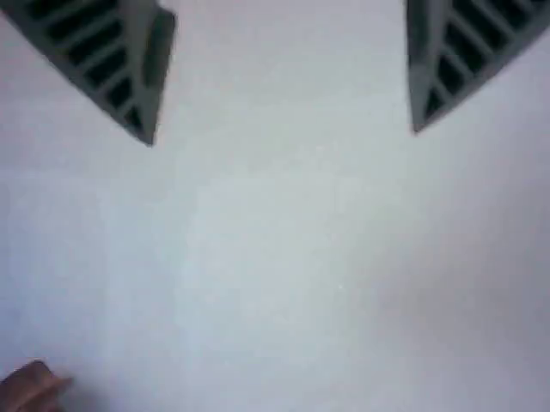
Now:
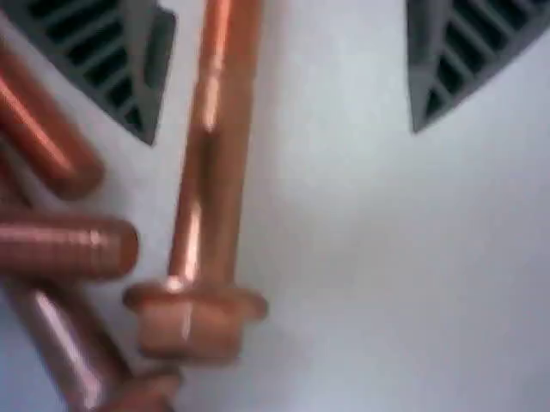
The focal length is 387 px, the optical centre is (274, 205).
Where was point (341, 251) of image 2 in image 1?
[302, 64]
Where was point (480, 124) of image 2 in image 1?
out of view
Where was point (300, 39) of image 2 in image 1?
out of view
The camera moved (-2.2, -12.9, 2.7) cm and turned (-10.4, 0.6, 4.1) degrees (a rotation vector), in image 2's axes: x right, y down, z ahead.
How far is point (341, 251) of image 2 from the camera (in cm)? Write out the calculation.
Match in image 1: (302, 64)
Lens distortion: small
Without the rotation = (302, 64) rotated by (10.4, -0.6, -4.1) degrees = (287, -24)
Parallax in y = -24 − 251 = -275 px
Pixels from centre = -24 − 205 = -229 px
Depth = (focal length × move down − pixels from centre × move ahead) / parallax = (387 × (-12.9) − (-229) × 2.7) / (-275) = (-4992.3 − (-618.3)) / (-275) = -4374 / (-275) = 15.9 cm
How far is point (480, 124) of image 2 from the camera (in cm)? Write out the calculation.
Match in image 1: out of view, so can't triangulate
Depth by eye ≈ 14.7 cm
